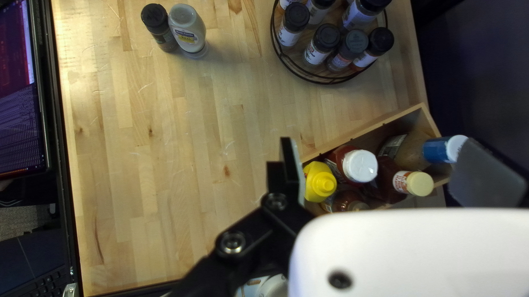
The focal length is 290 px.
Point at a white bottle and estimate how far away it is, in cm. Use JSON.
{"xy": [186, 23], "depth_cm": 47.0}
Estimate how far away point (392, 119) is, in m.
0.509
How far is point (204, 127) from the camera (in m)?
0.597
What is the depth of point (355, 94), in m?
0.629
